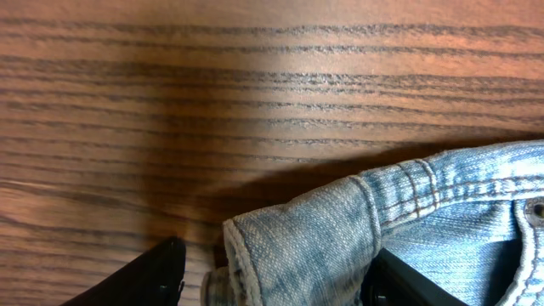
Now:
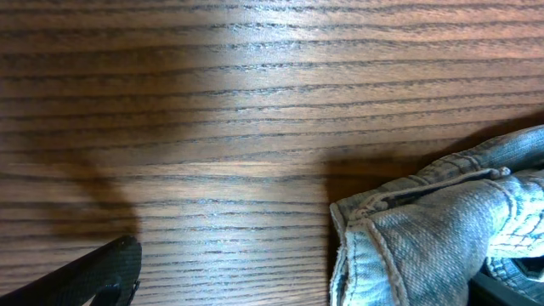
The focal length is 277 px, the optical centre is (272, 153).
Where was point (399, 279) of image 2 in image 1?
moved
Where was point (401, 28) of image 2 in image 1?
[520, 119]
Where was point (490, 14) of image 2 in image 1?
out of view
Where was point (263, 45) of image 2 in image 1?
[391, 125]
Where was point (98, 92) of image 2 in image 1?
[248, 151]
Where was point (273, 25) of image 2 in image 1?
[402, 109]
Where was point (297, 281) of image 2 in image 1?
out of view
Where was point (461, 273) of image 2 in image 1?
on the gripper
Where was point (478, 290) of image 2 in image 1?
on the gripper
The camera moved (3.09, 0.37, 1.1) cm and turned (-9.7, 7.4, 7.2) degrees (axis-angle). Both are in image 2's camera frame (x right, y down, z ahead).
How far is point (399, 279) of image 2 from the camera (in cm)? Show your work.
In image 1: it moved, so can't triangulate
Depth by eye ≈ 7.4 cm
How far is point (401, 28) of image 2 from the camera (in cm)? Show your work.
In image 1: (520, 119)
Lens distortion: small
Corrected for the turn = (520, 119) rotated by (9.7, -7.4, -7.2) degrees = (462, 48)
Parallax in x = 462 − 401 = 61 px
Pixels from centre = 462 − 272 = 190 px
Depth = (focal length × move right − pixels from centre × move ahead) / parallax = (277 × 3.09 − 190 × 1.1) / 61 = (855.93 − 209) / 61 = 646.93 / 61 = 10.6 cm
